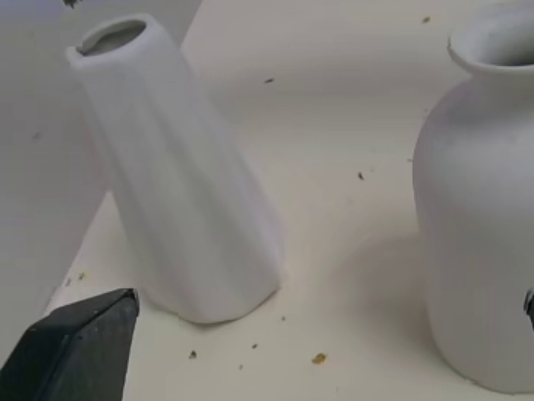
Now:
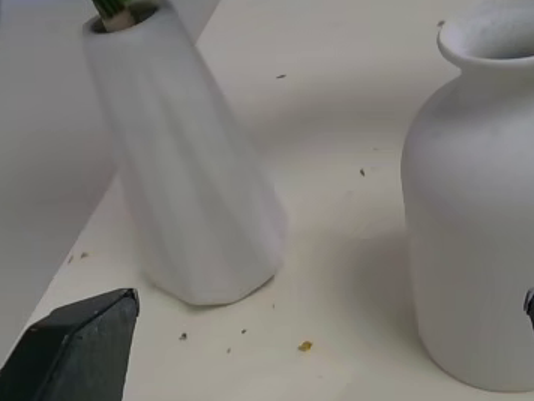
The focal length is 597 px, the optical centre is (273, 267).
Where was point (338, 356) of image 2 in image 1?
[352, 367]
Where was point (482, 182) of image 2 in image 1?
[499, 190]
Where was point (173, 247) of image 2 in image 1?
[177, 265]
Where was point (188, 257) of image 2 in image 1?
[193, 275]
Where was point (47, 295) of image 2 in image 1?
hidden
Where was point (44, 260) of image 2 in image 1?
[41, 283]
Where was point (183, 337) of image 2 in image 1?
[192, 355]
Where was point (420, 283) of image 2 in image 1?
[435, 291]
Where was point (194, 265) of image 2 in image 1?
[199, 282]
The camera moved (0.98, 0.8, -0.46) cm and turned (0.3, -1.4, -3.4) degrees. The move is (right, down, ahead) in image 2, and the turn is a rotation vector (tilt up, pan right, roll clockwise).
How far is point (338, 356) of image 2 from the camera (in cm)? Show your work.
Same point in image 1: (352, 367)
Lens distortion: small
With the camera's turn undone = (352, 367) rotated by (-0.3, 1.4, 3.4) degrees = (361, 376)
Shift in x = 361 - 338 = 23 px
Pixels from centre = 361 - 273 = 88 px
Depth = (focal length * move right - pixels from centre * move ahead) / shift = (597 * 0.98 - 88 * (-0.46)) / 23 = (585.06 - (-40.48)) / 23 = 625.54 / 23 = 27.2 cm
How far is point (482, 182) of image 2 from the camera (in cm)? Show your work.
Same point in image 1: (499, 190)
Lens distortion: small
With the camera's turn undone = (499, 190) rotated by (-0.3, 1.4, 3.4) degrees = (520, 207)
Shift in x = 520 - 482 = 38 px
Pixels from centre = 520 - 273 = 247 px
Depth = (focal length * move right - pixels from centre * move ahead) / shift = (597 * 0.98 - 247 * (-0.46)) / 38 = (585.06 - (-113.62)) / 38 = 698.68 / 38 = 18.4 cm
